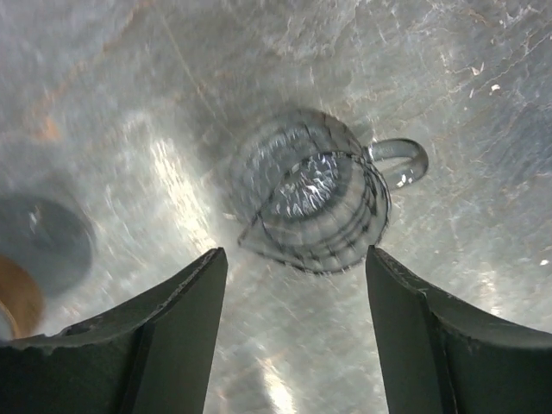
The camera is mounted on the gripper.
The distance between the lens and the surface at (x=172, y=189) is 29.1cm.
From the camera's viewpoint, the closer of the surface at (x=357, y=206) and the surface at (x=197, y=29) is the surface at (x=197, y=29).
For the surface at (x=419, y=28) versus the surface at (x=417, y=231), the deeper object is the surface at (x=417, y=231).
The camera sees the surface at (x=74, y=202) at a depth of 28.2cm.
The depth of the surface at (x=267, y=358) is 35.6cm.
